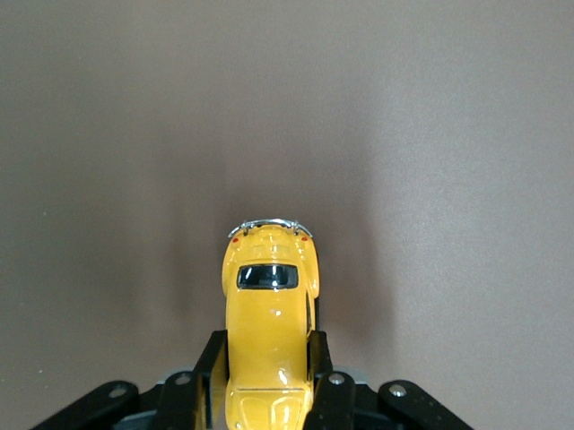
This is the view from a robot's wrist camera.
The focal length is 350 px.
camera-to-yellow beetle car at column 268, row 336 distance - 5.5 in
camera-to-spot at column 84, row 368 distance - 7.5 in
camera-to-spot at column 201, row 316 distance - 7.0 in
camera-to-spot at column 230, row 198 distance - 6.7 in
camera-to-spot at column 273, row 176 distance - 6.6 in
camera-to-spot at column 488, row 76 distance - 5.9 in
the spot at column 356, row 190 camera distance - 6.3 in
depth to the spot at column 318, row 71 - 6.3 in
